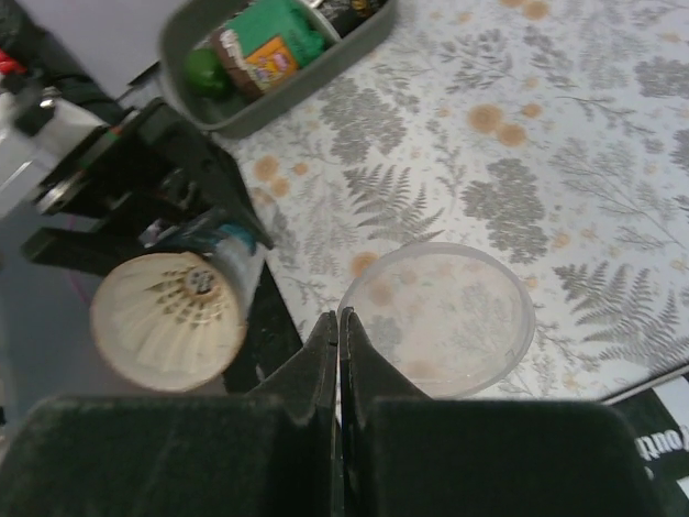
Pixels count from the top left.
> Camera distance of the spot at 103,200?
About 28.2 cm.
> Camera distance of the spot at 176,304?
About 22.0 cm.
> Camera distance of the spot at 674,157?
About 46.0 cm.
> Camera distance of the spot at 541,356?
About 45.5 cm.
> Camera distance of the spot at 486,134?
About 53.3 cm.
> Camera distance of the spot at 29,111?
About 18.1 cm.
